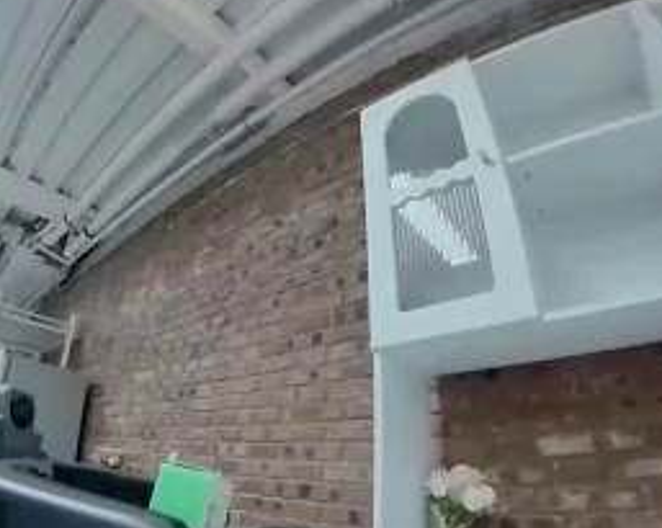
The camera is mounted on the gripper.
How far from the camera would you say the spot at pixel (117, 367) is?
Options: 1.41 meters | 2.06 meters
2.06 meters
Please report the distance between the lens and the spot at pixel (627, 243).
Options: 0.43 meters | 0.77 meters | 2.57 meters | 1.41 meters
0.77 meters
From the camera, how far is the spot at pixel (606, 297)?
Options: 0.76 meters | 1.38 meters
0.76 meters
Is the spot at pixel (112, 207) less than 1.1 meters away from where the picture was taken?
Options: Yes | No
No
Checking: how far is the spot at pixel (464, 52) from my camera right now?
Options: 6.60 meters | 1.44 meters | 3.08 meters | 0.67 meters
1.44 meters
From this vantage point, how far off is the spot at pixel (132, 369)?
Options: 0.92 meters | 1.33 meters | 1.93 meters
1.93 meters
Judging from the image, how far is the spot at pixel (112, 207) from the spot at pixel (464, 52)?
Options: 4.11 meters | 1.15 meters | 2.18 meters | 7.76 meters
2.18 meters
